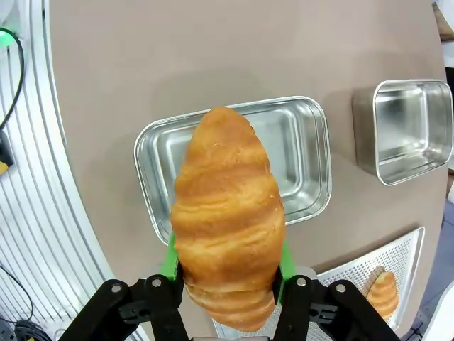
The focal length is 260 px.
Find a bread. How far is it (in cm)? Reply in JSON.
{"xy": [228, 214], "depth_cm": 10.6}
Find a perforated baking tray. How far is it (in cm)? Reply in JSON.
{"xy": [398, 257], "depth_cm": 38.7}
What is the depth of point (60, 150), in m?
0.379
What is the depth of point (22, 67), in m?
0.324
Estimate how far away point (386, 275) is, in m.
0.369
